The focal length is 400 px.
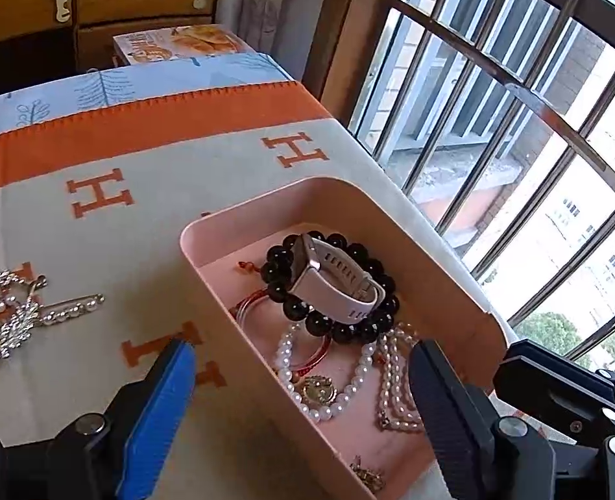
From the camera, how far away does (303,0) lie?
782mm

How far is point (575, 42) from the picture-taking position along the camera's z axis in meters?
0.43

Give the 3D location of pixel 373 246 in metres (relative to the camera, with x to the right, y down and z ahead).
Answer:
(0.046, -0.002, 0.273)

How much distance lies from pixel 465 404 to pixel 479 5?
718 mm

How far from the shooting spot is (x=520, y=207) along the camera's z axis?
0.63 m

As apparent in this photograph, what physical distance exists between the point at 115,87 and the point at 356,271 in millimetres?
317

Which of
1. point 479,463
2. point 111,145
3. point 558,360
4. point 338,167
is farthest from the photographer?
point 338,167

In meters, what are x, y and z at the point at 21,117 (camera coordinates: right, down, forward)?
(-0.283, -0.132, 0.306)

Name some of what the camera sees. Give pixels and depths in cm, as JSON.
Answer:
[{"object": "smooth pink rounded tray", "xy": [345, 188], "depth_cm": 27.0}]

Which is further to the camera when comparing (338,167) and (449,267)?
(338,167)

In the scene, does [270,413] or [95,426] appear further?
[270,413]

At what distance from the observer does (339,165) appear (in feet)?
1.16

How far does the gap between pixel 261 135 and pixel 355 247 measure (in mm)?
150

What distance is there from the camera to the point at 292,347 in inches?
8.97

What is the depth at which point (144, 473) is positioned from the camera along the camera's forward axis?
6.9 cm

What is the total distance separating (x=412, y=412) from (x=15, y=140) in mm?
387

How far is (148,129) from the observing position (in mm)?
328

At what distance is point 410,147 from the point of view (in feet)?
4.54
